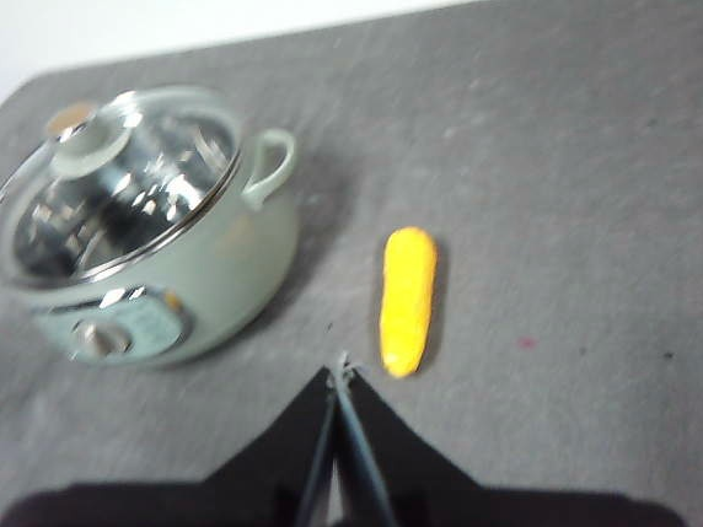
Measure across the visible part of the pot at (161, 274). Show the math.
True size ≈ 24.0 cm
Edge pixels: (56, 347), (234, 113)
Apparent size = sqrt((234 - 56)^2 + (347 - 113)^2) = 294 px
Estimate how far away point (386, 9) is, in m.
0.76
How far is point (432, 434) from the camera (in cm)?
38.6
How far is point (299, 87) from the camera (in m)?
0.71
